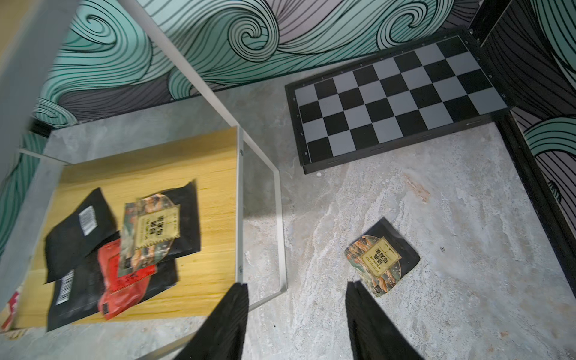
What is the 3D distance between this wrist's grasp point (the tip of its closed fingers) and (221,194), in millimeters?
161

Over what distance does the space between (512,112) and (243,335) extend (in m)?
0.502

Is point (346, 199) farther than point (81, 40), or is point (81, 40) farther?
point (81, 40)

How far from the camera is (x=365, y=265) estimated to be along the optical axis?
1.046 feet

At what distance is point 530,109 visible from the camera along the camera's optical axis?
1.045ft

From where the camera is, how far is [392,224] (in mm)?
332

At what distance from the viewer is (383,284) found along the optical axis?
0.308 m

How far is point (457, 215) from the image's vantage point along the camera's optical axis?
12.52 inches

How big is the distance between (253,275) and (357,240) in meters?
0.187

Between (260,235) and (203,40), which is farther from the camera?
(203,40)

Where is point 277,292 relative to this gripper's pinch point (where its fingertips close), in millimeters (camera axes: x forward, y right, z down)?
(239, -26, 127)

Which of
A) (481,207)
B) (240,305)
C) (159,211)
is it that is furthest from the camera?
(481,207)

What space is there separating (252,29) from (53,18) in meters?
0.413

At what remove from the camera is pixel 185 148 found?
0.259 m

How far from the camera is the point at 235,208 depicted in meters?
0.222

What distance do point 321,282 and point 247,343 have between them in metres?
0.148

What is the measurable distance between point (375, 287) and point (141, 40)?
2.080ft

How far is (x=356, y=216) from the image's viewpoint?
13.66 inches

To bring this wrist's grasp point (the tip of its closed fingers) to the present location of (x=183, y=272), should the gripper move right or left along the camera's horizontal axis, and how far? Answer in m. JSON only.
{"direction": "left", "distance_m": 0.116}

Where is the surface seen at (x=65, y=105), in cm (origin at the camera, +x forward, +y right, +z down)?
(55.6, -62.7, -18.6)

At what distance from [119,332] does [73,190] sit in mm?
268

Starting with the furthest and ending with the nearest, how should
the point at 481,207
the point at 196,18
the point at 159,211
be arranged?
the point at 196,18 → the point at 481,207 → the point at 159,211

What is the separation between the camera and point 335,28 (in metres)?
0.447

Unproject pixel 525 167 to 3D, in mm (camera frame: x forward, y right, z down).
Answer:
(323, 373, -14)

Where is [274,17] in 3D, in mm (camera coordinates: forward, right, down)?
(416, -39, -307)

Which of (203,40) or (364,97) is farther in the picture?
(203,40)

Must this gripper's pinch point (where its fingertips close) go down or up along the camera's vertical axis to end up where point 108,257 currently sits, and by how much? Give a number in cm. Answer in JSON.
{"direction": "down", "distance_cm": 3.4}
